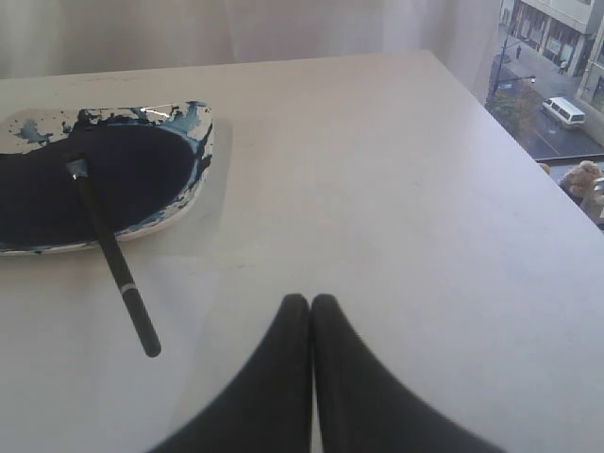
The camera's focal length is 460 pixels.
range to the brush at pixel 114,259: 31.4 cm
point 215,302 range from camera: 32.6 cm
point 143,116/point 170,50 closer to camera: point 143,116
